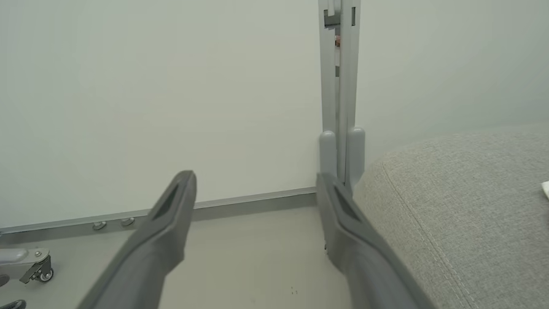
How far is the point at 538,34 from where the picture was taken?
63.3 centimetres

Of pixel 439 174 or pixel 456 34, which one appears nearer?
pixel 439 174

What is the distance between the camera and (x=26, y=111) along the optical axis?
0.592 m

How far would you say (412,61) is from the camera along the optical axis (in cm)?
63.6

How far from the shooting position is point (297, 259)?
666 millimetres

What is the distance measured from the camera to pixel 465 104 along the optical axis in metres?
0.694

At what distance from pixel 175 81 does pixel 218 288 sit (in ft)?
1.441

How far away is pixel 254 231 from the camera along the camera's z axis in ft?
2.474

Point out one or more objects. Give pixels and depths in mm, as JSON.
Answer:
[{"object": "seat", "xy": [467, 231], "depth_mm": 280}]

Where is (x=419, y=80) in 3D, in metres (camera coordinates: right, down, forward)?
(0.302, -0.156, 0.657)

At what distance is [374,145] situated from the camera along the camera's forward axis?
723mm

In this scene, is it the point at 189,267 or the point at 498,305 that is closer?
the point at 498,305

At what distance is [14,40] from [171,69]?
30.7 cm

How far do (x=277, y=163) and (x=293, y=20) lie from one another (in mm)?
317

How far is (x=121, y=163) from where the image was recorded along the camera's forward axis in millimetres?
681

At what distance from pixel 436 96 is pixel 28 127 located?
0.898 metres

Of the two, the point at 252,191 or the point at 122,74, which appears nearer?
the point at 122,74

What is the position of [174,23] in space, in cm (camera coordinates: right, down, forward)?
(-18.9, -24.8, 55.4)
